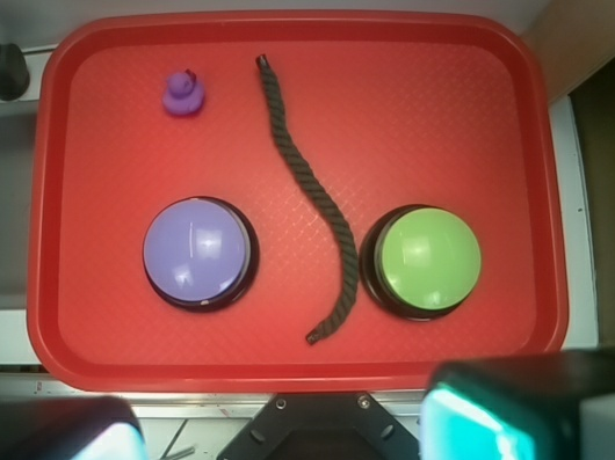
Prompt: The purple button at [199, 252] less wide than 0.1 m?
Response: yes

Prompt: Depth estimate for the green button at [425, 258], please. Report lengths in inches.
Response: about 11.0 in

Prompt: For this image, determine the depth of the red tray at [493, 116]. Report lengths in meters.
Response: about 0.317 m

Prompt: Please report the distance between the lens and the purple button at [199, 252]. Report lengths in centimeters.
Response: about 28.1 cm

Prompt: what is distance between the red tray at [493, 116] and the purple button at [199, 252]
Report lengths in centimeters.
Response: about 27.3 cm

